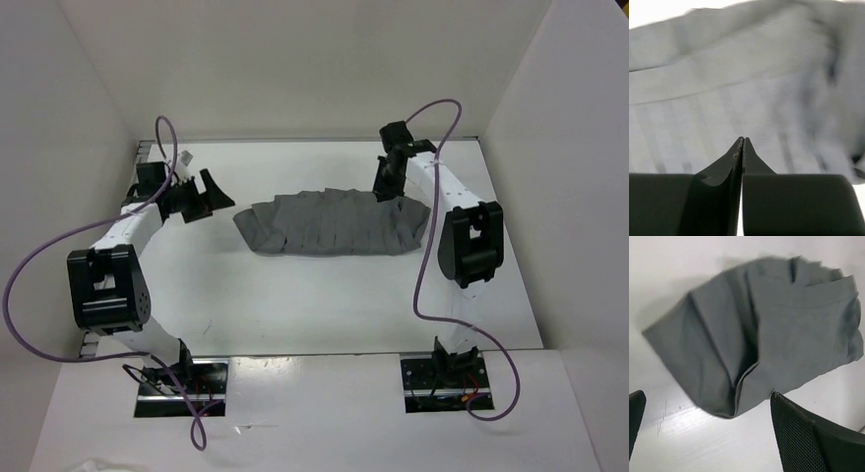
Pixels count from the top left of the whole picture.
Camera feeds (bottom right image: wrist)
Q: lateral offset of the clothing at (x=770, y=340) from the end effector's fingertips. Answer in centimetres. right: 8.4 cm
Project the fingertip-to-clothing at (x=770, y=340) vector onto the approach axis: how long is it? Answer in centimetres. approximately 14.7 cm
